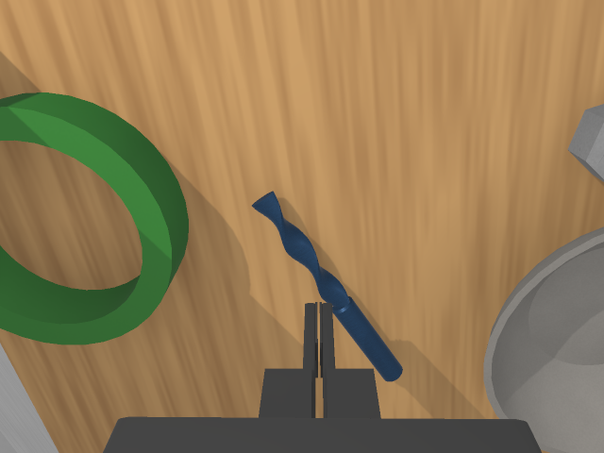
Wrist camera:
**Along the viewing direction, how far away is pixel (468, 202)?**
The camera is 18.2 centimetres from pixel (468, 202).

**Camera distance of pixel (125, 116)?**
That's 17.2 centimetres.

**Is pixel (489, 68) further back in the scene than pixel (12, 426)?**
no

**i need the depth for pixel (269, 62)**
Close to 16.2 centimetres.

**Tell me the distance between the camera and pixel (336, 166).**
About 17.8 centimetres.

**Measure pixel (125, 116) to pixel (336, 166), straight line.**
I get 8.1 centimetres.

**What distance separates pixel (236, 169) from the camera?**
It's 18.0 centimetres away.

